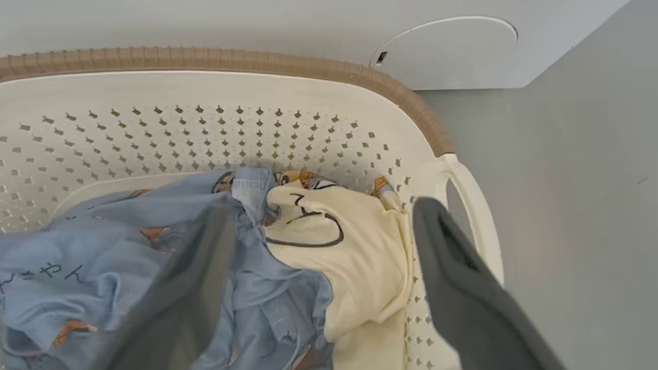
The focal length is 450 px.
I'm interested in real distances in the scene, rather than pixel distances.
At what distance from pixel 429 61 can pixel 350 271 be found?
0.167m

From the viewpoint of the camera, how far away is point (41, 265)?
0.238 m

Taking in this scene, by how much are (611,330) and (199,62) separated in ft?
1.266

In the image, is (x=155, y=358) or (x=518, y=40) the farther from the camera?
(x=518, y=40)

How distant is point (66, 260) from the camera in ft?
0.798

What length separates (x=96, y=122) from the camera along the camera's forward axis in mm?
270

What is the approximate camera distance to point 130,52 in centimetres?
23.4

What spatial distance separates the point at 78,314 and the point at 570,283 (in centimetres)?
36.3

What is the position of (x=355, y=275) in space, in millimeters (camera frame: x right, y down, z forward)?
(16, 54, 278)

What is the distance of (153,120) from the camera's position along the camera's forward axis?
0.912 ft

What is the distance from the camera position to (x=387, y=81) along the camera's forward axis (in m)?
0.247

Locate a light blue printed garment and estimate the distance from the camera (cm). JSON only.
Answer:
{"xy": [100, 272], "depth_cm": 24.6}

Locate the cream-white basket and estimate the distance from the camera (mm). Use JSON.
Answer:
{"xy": [154, 59], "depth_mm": 235}

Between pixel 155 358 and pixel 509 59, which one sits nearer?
pixel 155 358

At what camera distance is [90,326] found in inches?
9.84

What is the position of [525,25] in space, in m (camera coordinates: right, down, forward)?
(0.131, -0.106, 0.291)

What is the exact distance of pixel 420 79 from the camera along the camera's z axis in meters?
0.364

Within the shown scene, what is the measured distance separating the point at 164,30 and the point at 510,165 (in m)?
0.309

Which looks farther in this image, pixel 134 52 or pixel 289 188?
pixel 289 188
